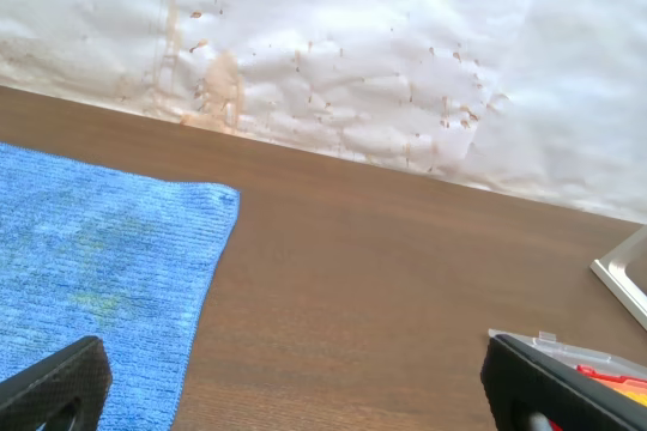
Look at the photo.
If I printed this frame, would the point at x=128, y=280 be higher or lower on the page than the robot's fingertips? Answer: higher
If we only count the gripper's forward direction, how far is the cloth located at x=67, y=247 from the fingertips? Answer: 20.3 cm
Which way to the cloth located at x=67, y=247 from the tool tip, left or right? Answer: left
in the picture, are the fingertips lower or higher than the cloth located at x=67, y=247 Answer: lower
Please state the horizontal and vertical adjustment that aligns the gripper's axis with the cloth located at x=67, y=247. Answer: left: 20.2 cm / down: 9.8 cm
